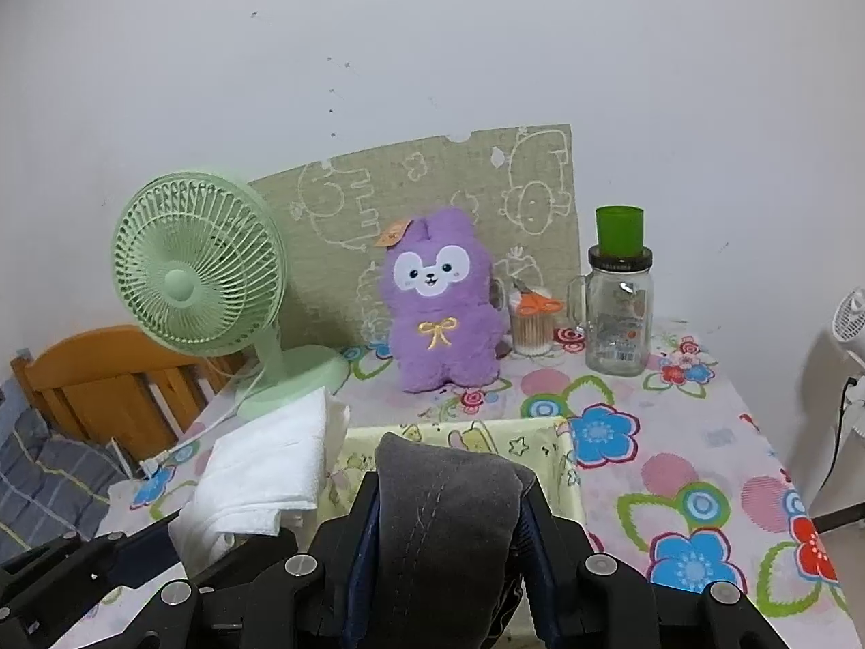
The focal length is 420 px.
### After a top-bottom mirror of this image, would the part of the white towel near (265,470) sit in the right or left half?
left

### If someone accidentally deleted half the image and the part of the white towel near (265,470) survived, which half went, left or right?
right

